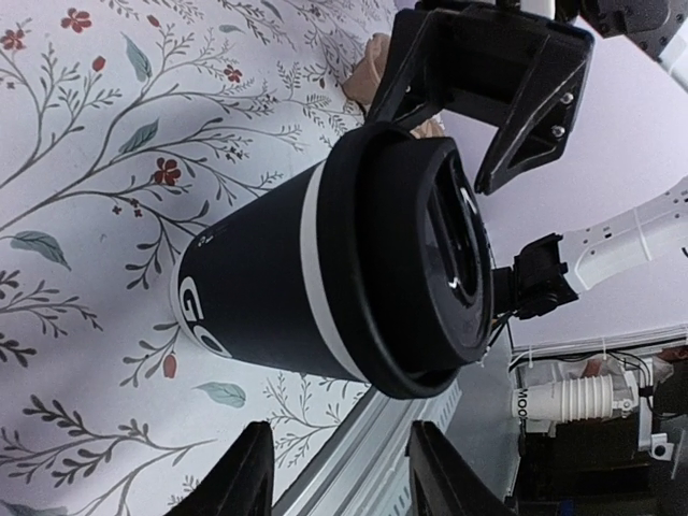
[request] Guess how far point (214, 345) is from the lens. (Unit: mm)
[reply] Looks like 142 millimeters.
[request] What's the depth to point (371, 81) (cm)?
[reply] Point (371, 81) sits about 28.7 centimeters away.
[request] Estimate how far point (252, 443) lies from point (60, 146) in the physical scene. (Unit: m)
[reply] Looks like 0.137 meters.
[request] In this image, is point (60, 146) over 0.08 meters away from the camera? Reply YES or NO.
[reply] YES
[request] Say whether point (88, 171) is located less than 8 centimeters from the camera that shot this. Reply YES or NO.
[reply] NO
